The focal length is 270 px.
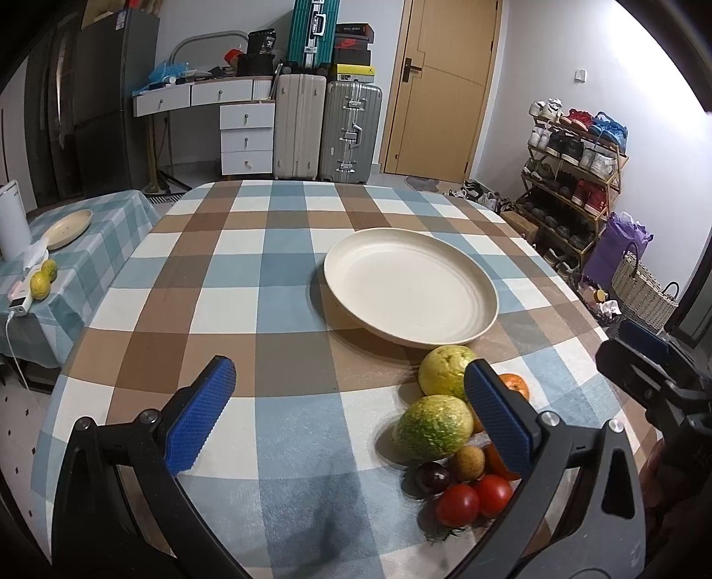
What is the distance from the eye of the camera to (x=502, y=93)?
1.80 m

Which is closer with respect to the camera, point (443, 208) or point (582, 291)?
point (443, 208)

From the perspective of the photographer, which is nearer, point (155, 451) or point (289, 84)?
point (155, 451)

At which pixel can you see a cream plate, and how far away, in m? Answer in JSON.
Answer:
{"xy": [485, 294], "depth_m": 0.297}

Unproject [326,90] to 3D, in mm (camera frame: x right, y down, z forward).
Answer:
(-137, -1163, 1401)

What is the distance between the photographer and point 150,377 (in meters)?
0.17

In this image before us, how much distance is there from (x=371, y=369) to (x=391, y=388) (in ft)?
0.08

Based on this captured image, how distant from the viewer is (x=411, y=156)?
2.25 metres

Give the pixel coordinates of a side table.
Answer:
(89, 267)

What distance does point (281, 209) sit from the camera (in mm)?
442

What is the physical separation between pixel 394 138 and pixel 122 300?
234.5 cm

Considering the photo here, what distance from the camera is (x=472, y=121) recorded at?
6.801 ft

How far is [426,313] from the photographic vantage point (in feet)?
0.92

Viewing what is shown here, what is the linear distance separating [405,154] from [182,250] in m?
2.31

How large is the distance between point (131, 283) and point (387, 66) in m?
2.29

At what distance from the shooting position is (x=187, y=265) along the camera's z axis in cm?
29.6

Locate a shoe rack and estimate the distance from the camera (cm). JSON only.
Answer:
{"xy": [574, 178], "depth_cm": 118.0}

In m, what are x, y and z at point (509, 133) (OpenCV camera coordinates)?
(1.406, -1.276, 1.851)

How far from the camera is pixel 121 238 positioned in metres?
0.58

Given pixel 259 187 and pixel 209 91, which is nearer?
pixel 259 187
